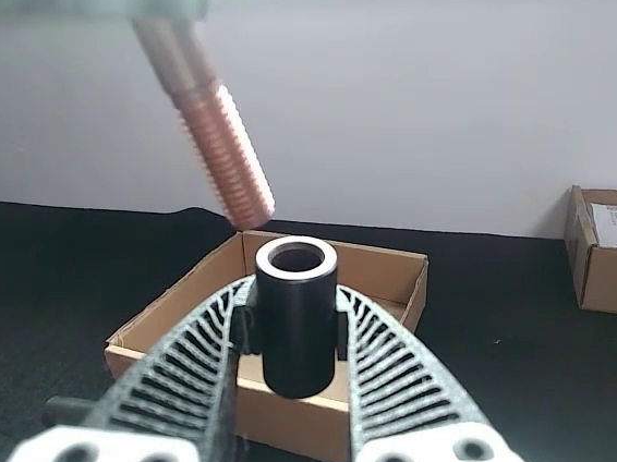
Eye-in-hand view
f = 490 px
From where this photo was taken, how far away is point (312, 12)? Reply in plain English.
The distance from the camera to point (312, 12) comes out to 0.424 m.
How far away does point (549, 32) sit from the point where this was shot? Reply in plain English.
From where the picture was taken, point (549, 32) is about 0.375 m away.
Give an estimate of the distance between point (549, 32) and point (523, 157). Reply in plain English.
A straight line from point (549, 32) to point (523, 157) would be 0.101 m long.
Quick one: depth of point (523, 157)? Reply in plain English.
The distance from the camera to point (523, 157) comes out to 0.424 m.
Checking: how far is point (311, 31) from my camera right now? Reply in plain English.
The camera sees point (311, 31) at a depth of 0.431 m.
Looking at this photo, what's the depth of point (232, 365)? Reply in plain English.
Point (232, 365) has a depth from the camera of 0.103 m.
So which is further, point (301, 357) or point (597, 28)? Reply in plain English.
Between point (597, 28) and point (301, 357), the one that lies farther from the camera is point (597, 28).
